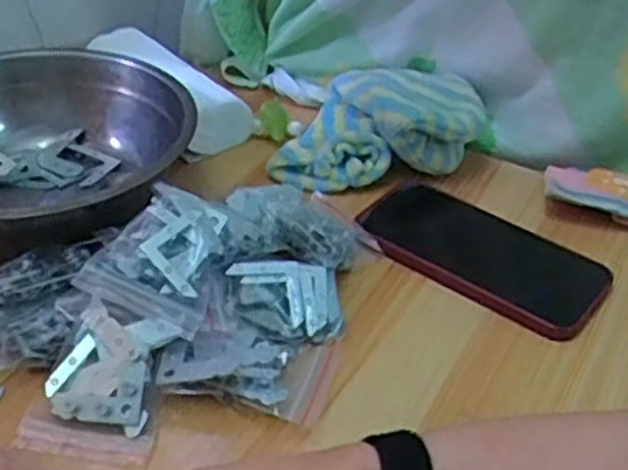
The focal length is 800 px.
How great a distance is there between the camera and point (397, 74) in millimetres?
640

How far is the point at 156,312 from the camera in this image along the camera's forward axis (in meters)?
0.436

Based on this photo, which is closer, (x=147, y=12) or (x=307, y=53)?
(x=307, y=53)

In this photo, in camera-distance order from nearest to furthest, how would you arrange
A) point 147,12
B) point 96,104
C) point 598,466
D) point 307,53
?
point 598,466, point 96,104, point 307,53, point 147,12

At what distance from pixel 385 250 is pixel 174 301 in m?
0.157

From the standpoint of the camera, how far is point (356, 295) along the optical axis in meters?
0.501

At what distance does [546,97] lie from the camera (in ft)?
2.063

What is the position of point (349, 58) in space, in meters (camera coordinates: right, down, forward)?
(0.030, -0.149, 0.672)

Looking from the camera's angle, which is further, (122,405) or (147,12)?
(147,12)

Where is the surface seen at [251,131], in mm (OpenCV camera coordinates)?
(-50, -83, 640)

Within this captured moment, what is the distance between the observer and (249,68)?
724 mm

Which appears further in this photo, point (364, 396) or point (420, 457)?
point (364, 396)

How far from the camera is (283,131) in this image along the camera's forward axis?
0.639 meters

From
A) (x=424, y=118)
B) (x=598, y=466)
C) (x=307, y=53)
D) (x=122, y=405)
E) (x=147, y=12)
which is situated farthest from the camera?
(x=147, y=12)

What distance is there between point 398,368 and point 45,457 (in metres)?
0.195

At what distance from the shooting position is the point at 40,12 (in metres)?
0.718

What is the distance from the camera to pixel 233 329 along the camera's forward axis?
446 millimetres

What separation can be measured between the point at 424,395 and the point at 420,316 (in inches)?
2.38

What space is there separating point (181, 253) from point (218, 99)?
20.6 centimetres

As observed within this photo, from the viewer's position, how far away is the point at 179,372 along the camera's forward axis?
43.0cm

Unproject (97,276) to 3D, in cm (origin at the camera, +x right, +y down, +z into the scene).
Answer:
(-11.8, 2.3, 44.0)

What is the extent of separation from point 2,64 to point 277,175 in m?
0.221

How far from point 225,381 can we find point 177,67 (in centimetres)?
30.8
